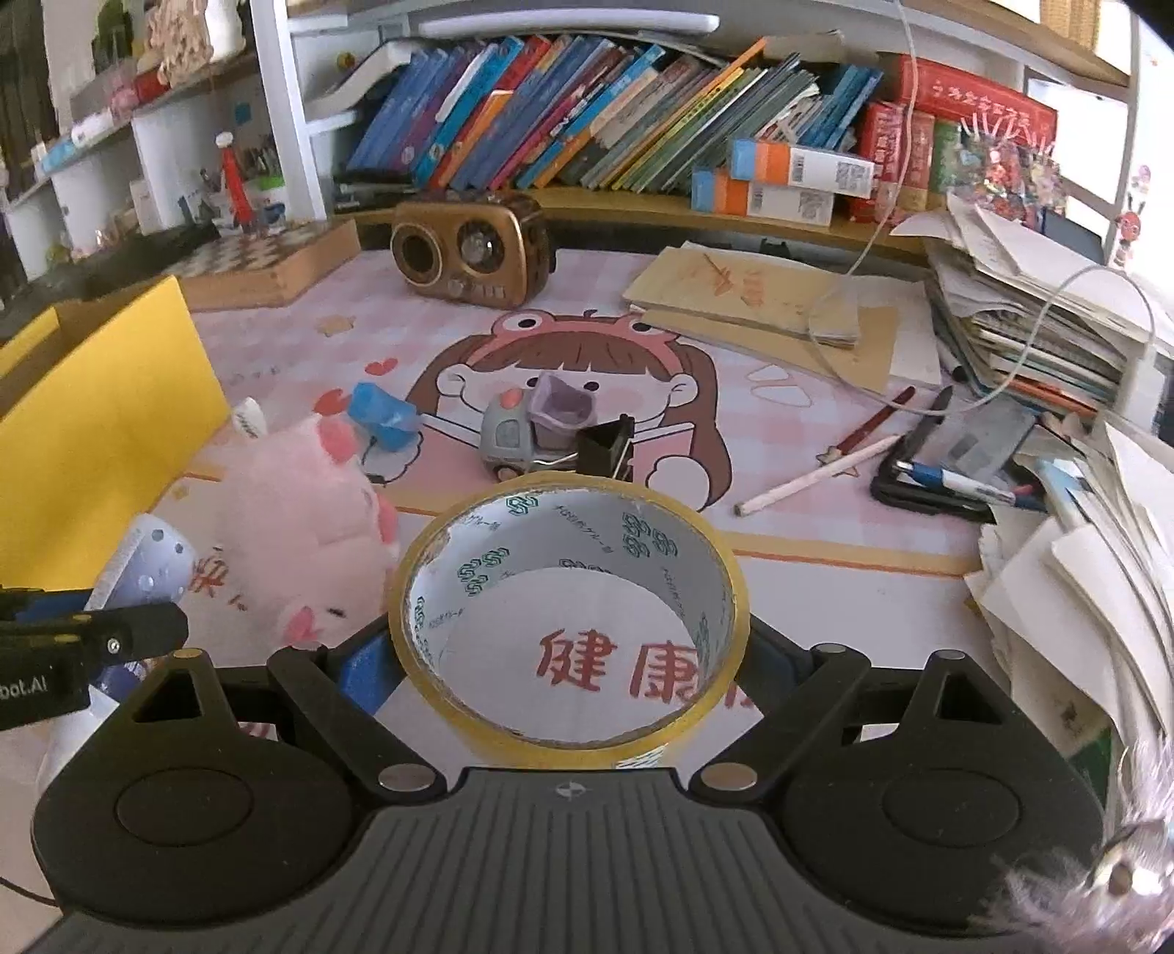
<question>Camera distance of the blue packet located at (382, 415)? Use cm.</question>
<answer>29 cm</answer>
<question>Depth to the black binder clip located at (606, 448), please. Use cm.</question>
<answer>24 cm</answer>
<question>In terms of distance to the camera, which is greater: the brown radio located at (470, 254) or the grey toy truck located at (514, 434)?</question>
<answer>the brown radio</answer>
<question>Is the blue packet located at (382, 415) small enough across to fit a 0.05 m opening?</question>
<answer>yes</answer>
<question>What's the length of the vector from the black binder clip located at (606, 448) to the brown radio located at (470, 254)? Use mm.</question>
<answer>242 mm</answer>
